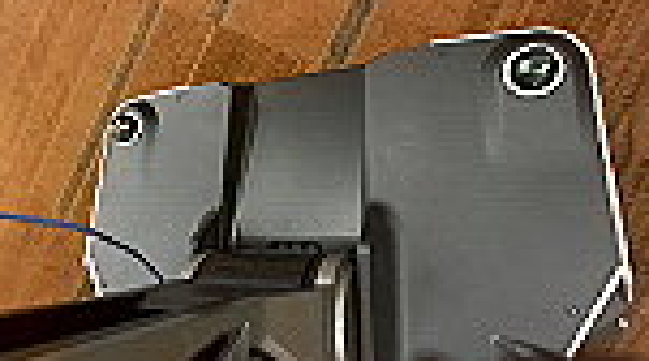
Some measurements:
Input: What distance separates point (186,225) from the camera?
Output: Roughly 0.507 metres.
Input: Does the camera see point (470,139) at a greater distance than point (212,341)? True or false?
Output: True.
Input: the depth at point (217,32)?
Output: Roughly 0.882 metres.
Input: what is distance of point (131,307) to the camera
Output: Roughly 0.255 metres.
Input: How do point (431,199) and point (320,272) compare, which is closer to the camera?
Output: Point (320,272).
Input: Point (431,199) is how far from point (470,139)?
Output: Roughly 0.075 metres.
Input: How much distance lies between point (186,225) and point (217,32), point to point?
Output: Roughly 0.552 metres.
